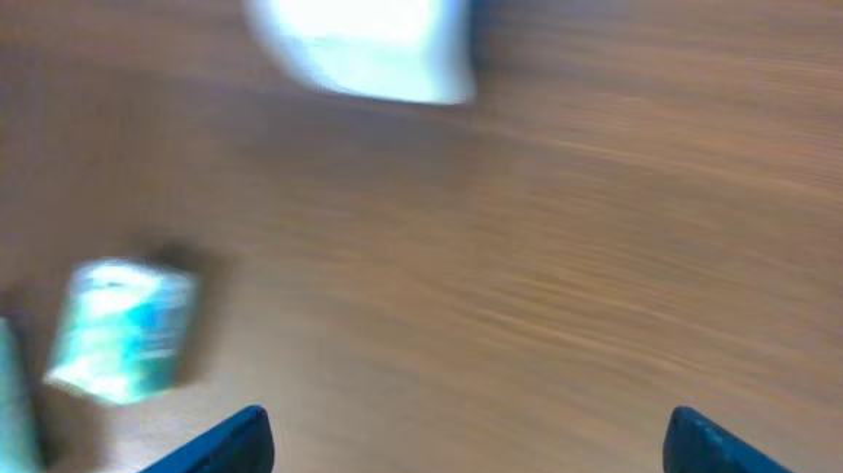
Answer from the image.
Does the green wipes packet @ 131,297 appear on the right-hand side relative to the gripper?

no

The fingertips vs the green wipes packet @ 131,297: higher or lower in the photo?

lower

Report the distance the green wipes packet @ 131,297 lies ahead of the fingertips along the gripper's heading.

158 mm

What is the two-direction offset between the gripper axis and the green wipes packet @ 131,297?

187 mm left, then 58 mm down

